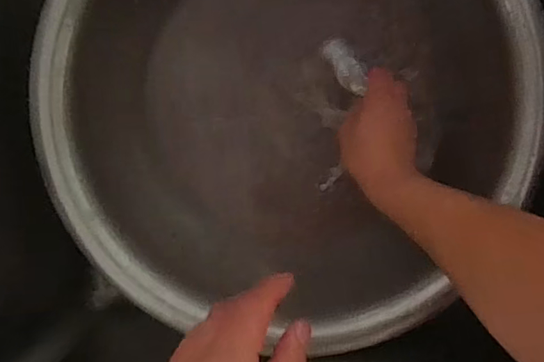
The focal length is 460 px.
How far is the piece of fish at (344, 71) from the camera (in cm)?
53.1
